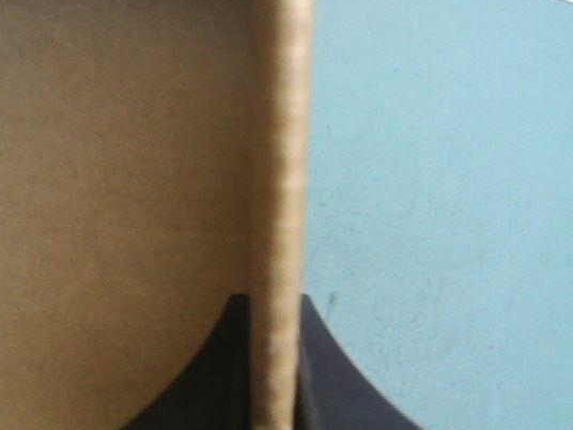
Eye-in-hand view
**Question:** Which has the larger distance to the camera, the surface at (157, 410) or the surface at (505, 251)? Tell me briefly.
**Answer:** The surface at (505, 251) sits farther back.

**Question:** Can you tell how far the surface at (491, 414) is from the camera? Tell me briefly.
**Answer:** Depth: 16.4 inches.

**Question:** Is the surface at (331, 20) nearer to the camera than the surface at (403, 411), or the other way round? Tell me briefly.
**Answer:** The surface at (403, 411) is closer to the camera.

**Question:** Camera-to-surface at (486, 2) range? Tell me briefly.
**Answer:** Around 20.4 inches.

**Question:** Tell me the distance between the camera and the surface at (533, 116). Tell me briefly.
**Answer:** Close to 19.4 inches.

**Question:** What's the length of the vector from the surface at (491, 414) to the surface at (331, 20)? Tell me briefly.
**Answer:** approx 14.0 inches

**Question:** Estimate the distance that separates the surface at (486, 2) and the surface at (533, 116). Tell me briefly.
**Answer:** Just about 4.8 inches.

